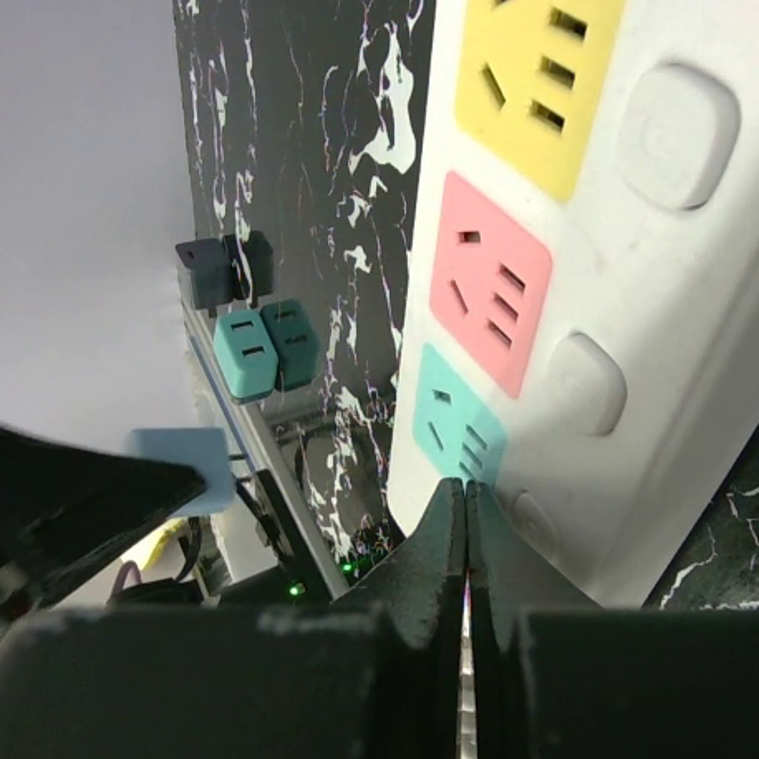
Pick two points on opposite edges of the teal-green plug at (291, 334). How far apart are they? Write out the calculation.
True size ≈ 4.6 cm
Opposite edges: (284, 300), (302, 384)
Size in the image = √((302 - 284)² + (384 - 300)²) = 86 px
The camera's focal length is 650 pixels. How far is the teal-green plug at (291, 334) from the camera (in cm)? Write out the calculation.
Depth = focal length × true size / size in the image = 650 × 4.6 / 86 = 34.8 cm
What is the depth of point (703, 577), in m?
0.141
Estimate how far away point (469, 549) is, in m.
0.102
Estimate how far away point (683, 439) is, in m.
0.096
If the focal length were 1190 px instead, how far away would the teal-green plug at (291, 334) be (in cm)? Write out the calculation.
Depth = focal length × true size / size in the image = 1190 × 4.6 / 86 = 63.7 cm
